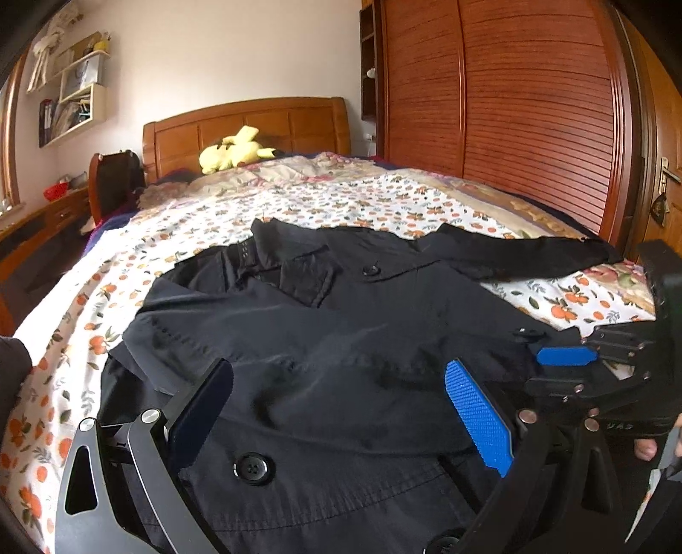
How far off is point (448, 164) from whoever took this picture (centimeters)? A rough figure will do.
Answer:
That's 106cm.
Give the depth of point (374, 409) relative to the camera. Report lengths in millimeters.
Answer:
I'd say 160mm.
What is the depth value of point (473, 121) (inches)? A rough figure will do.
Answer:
32in or so.
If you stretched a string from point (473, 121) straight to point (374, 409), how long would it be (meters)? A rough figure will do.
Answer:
Estimated: 1.15m.
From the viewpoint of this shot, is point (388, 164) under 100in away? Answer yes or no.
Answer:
yes
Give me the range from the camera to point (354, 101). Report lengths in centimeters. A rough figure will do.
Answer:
It's roughly 169cm from the lens.
